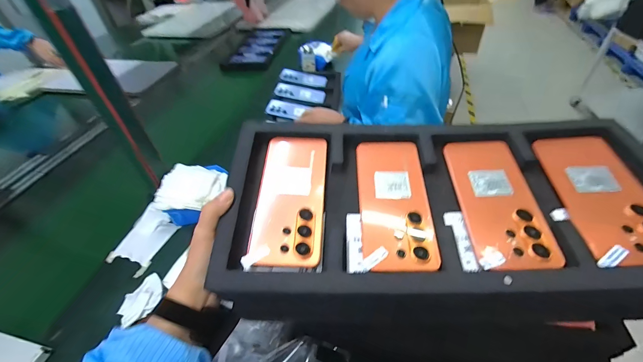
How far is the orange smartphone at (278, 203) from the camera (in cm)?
34.9
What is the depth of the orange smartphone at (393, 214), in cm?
33.9
